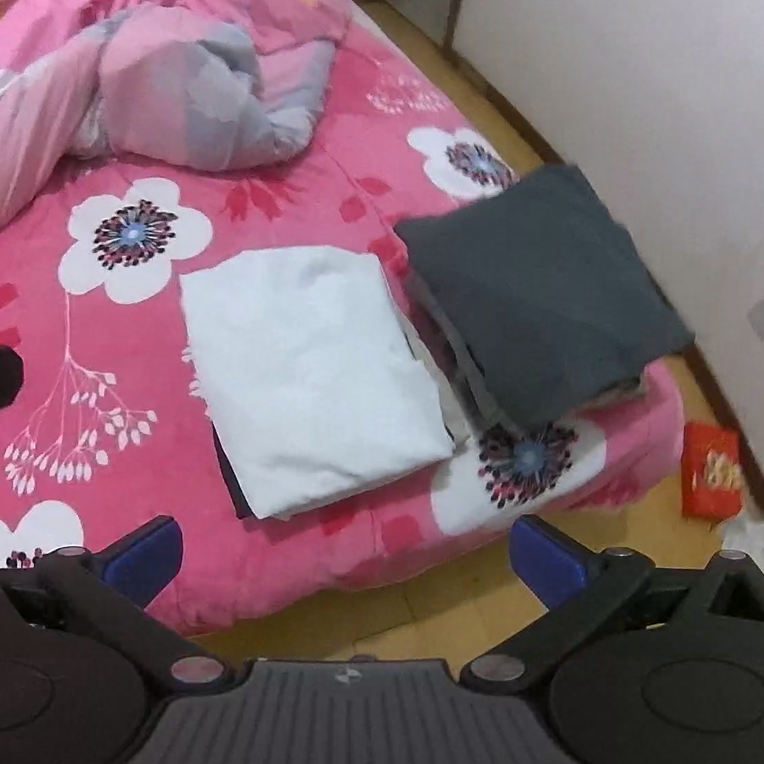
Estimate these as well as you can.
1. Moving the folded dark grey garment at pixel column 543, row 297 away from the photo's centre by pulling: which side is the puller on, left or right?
right
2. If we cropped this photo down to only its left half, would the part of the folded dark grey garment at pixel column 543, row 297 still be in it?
no
